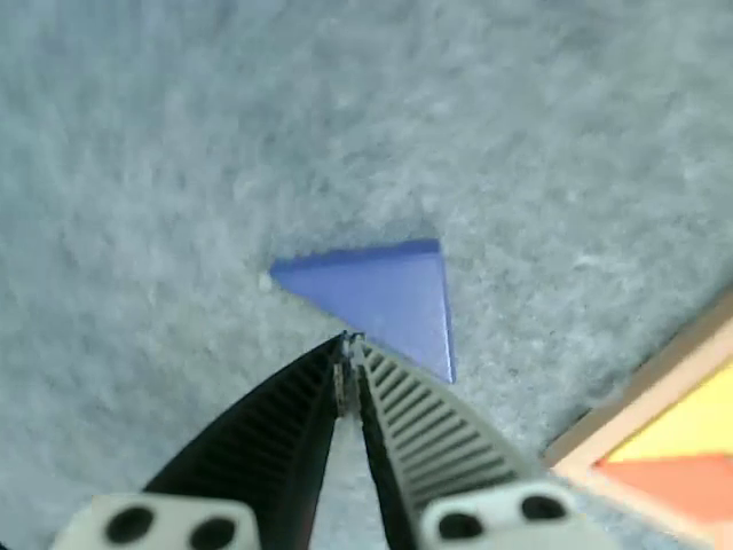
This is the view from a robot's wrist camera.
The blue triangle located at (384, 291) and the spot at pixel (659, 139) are 8 cm apart.
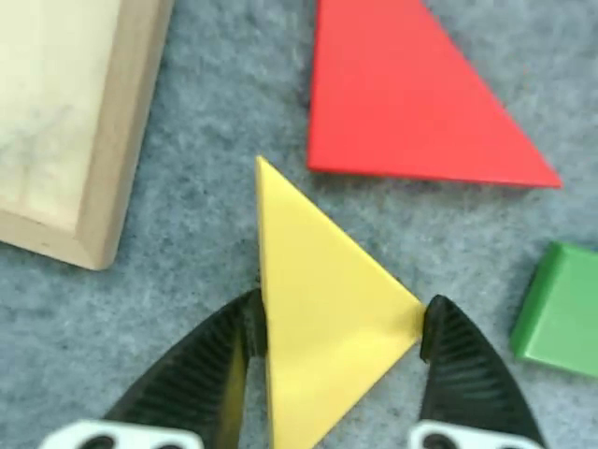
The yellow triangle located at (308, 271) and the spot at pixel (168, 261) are 5 cm apart.
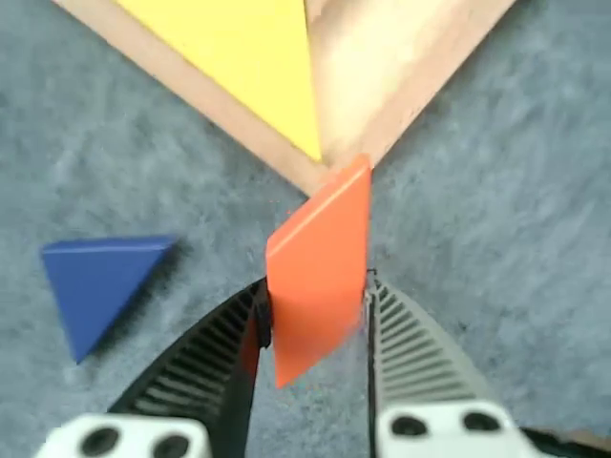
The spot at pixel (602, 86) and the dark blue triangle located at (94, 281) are 17 cm apart.
